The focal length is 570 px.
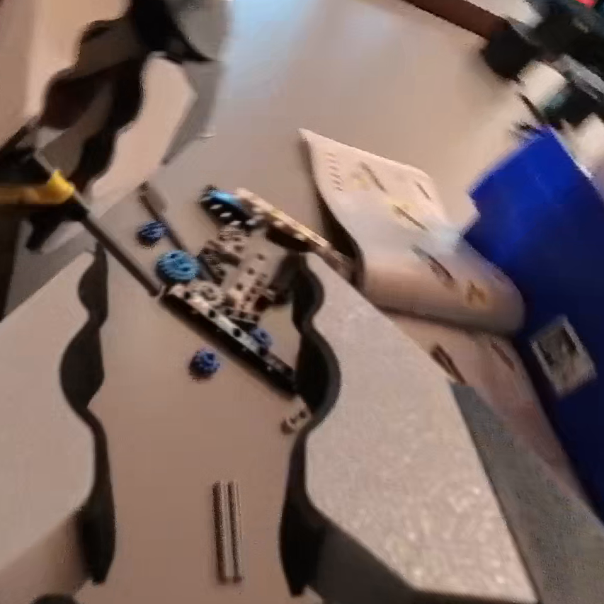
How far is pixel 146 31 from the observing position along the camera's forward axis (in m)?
0.217

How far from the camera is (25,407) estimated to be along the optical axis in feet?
0.259

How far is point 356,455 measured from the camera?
3.17 inches

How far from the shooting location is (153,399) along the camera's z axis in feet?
0.818

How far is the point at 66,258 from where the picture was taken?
0.885 feet

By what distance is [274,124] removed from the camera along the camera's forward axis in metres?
0.456

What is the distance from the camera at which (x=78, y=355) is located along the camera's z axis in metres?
0.094
